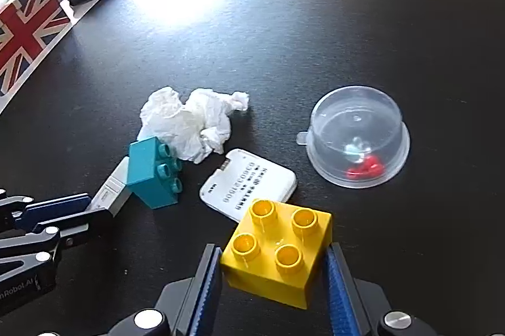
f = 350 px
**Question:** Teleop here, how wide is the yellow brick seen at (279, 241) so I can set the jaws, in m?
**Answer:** 0.031 m

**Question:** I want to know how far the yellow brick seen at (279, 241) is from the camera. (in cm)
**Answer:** About 11.8 cm from the camera.

